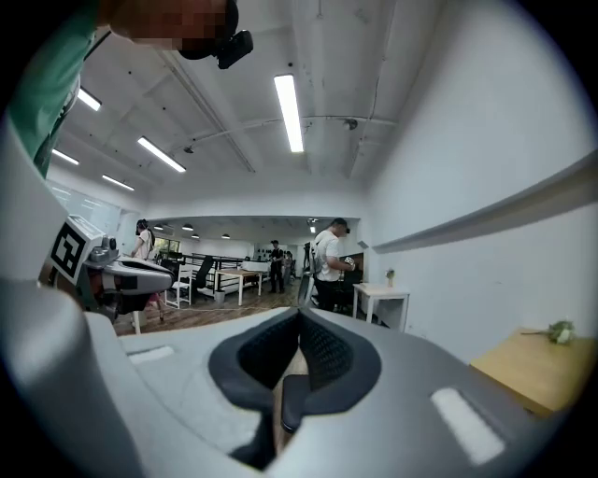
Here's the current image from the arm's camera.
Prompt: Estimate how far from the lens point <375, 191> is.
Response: 2.69 metres, roughly.

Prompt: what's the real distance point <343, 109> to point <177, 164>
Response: About 3.50 metres apart.

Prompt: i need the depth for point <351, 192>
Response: Depth: 3.27 metres.

